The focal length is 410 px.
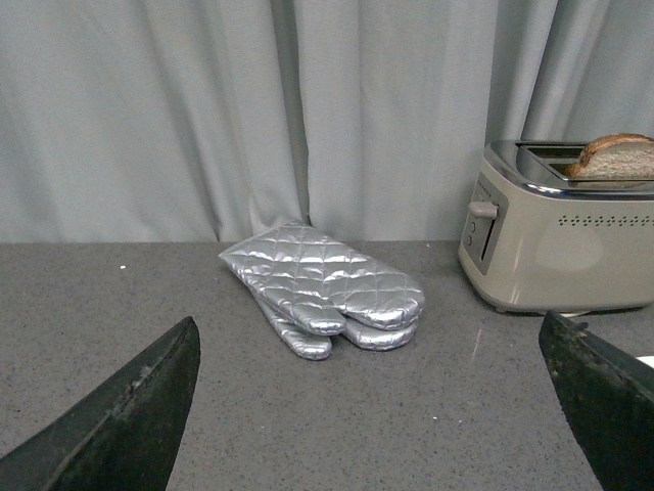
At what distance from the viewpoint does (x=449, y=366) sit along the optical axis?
463 millimetres

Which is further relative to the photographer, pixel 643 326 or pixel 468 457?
pixel 643 326

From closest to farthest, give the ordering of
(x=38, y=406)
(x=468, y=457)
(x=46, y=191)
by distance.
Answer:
(x=468, y=457) → (x=38, y=406) → (x=46, y=191)

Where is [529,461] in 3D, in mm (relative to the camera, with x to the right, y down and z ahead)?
(184, 190, 366)

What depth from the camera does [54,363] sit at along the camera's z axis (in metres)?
0.451

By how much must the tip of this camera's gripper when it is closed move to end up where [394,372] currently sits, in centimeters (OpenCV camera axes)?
(6.6, 11.7, 35.2)

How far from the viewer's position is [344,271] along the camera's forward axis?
1.816ft

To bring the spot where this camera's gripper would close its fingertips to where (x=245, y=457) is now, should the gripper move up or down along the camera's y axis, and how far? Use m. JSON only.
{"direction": "down", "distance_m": 0.168}

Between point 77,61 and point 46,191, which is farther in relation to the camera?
point 46,191

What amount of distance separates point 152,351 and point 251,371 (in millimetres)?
387

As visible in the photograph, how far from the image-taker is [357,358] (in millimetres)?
471

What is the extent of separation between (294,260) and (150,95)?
0.961ft

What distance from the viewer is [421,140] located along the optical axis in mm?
599

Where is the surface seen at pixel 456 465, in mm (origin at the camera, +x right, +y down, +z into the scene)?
(116, 192, 362)

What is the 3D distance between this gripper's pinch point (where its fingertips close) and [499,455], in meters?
0.351

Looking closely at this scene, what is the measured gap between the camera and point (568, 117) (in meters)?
0.613

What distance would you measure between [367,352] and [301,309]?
0.303 feet

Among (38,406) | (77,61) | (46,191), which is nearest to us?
(38,406)

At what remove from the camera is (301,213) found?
0.660 m

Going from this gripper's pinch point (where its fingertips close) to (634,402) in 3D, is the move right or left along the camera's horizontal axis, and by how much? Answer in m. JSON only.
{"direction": "right", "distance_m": 0.044}

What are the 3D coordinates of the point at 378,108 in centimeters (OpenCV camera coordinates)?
(7.4, -20.2, 57.8)

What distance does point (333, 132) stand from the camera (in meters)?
0.559

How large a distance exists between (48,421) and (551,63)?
2.412ft

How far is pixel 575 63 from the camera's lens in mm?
556

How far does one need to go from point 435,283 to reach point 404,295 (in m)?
0.122

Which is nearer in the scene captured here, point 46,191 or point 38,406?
point 38,406

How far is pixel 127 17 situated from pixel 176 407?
554 mm
